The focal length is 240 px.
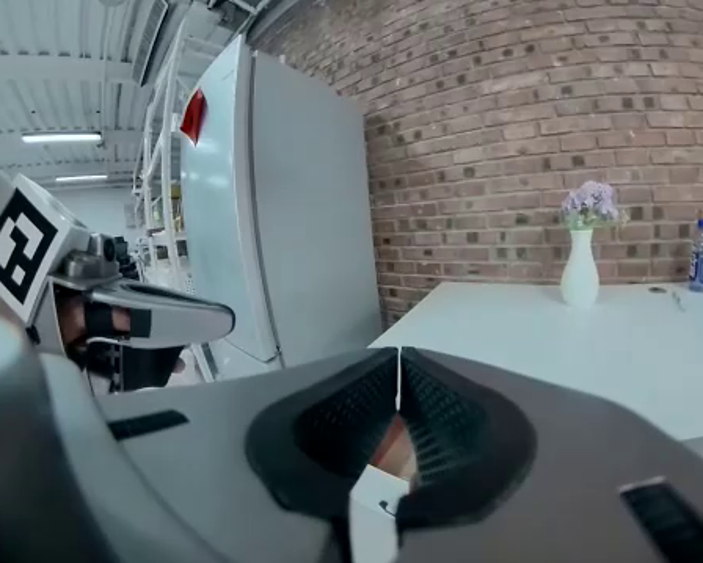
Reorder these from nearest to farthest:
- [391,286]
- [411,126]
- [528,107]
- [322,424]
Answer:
1. [322,424]
2. [528,107]
3. [411,126]
4. [391,286]

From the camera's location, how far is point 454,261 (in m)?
0.814

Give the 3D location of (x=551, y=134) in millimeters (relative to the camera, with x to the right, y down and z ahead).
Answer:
(598, -432, 464)

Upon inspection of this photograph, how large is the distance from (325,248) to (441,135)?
22.60 inches

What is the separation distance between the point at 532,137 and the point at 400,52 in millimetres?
649

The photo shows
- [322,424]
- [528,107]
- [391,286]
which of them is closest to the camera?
[322,424]

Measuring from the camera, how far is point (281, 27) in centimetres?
106.8

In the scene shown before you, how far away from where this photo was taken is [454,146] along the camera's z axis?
68.1cm

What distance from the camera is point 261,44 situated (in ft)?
4.065

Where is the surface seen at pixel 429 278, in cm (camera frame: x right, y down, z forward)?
(30.2, -0.6, 90.2)

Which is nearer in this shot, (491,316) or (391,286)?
(491,316)

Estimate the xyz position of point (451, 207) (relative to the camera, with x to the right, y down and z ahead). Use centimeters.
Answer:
(35.0, -25.7, 76.0)

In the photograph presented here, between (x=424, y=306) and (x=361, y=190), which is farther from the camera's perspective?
(x=361, y=190)

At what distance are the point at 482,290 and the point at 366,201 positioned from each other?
21.66 inches

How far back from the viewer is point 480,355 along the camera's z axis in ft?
1.359

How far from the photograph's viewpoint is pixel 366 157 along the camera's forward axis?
0.925 meters

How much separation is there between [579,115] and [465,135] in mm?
389

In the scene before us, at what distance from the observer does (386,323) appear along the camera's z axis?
111.3 cm

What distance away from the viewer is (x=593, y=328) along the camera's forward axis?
0.357 m

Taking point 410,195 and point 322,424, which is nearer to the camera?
point 322,424

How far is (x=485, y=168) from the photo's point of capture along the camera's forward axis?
0.637 meters

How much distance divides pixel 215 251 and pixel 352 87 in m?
0.907

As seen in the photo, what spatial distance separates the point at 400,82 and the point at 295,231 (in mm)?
729
